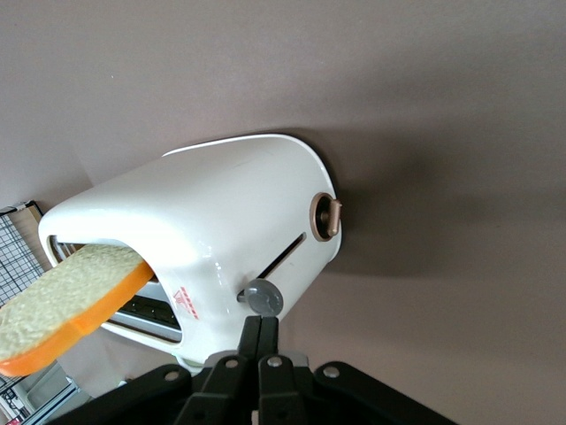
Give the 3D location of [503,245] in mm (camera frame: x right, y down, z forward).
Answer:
(161, 24, 250)

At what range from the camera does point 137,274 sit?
0.730 ft

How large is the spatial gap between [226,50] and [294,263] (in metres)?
0.197

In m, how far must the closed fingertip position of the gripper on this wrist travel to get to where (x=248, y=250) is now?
0.061

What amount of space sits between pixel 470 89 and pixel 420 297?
180mm

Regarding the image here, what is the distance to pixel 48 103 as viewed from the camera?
0.493 metres

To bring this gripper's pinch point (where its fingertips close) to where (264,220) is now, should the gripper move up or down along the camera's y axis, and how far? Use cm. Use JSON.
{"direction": "up", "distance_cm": 4.8}

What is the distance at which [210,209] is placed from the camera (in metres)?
0.202

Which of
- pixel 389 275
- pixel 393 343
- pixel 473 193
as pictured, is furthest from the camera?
pixel 393 343

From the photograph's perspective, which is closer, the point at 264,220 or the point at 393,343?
the point at 264,220

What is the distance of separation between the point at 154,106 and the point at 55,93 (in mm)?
205

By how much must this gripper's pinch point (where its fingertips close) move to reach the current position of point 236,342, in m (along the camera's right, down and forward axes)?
(-0.021, 0.025, 0.052)

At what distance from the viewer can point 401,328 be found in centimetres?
33.7

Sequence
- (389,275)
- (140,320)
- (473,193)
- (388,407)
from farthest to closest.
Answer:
(389,275) → (140,320) → (473,193) → (388,407)

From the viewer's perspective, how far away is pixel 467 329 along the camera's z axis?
0.297 metres

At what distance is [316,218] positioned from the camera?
264 mm

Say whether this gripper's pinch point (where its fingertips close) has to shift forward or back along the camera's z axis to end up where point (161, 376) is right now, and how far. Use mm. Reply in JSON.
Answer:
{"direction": "back", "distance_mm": 55}

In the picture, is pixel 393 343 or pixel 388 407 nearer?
pixel 388 407

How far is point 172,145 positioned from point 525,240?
1.156ft

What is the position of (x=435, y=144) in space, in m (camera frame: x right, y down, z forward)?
(0.107, -0.049, 0.244)

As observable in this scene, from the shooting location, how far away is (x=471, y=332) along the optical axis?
0.973 ft

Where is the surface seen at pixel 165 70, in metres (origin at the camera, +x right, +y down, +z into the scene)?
(-0.124, -0.146, 0.346)

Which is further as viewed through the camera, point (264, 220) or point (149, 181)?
point (149, 181)

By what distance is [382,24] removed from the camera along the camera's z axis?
22.8 centimetres

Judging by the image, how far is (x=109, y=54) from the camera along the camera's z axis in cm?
38.0

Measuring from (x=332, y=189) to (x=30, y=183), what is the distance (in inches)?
25.81

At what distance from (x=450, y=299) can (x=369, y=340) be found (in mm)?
110
